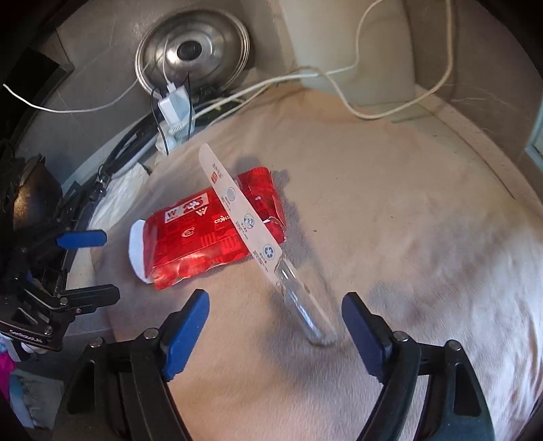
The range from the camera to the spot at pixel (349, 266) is 175 millimetres.
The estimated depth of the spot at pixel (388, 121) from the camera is 258 millimetres.
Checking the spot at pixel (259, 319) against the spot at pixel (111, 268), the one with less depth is the spot at pixel (259, 319).
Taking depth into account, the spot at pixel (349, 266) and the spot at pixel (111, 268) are 296 millimetres apart.
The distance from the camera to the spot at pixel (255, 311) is 170 millimetres.
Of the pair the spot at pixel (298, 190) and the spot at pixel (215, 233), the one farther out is the spot at pixel (298, 190).
